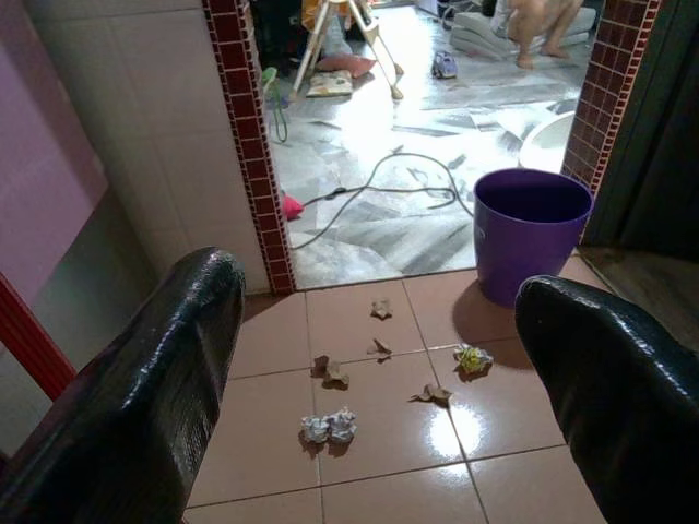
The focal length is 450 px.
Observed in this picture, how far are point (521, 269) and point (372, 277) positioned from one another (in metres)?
0.402

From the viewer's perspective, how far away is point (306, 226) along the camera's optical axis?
56.78 inches

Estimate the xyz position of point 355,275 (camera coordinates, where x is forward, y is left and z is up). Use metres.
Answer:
(1.258, -0.018, -0.043)

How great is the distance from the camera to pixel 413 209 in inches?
58.00

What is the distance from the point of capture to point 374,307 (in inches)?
46.05

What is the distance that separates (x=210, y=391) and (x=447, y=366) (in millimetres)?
989

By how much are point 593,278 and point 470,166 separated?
0.659 m

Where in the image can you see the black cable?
(382, 180)

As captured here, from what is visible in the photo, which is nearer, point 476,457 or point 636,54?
point 476,457

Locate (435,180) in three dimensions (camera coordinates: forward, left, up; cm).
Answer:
(159.7, -31.1, 28.9)

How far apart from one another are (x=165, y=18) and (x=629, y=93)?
1044 millimetres

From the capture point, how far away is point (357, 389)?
3.206 feet

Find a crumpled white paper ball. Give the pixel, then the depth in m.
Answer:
(329, 427), 0.895 m

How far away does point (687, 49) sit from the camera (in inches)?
39.01

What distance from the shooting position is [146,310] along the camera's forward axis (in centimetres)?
7.2

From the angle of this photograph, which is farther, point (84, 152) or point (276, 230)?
point (276, 230)

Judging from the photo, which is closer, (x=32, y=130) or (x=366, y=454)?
(x=32, y=130)

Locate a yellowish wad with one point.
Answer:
[472, 356]

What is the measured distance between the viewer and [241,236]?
1.124 m

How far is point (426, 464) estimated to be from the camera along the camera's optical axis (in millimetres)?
845
